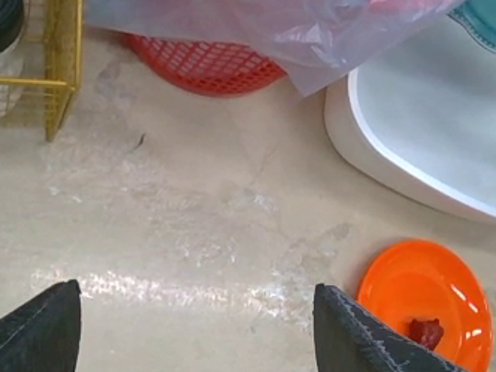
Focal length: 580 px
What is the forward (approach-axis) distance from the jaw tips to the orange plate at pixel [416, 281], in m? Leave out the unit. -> 0.219
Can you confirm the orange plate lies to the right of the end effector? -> yes
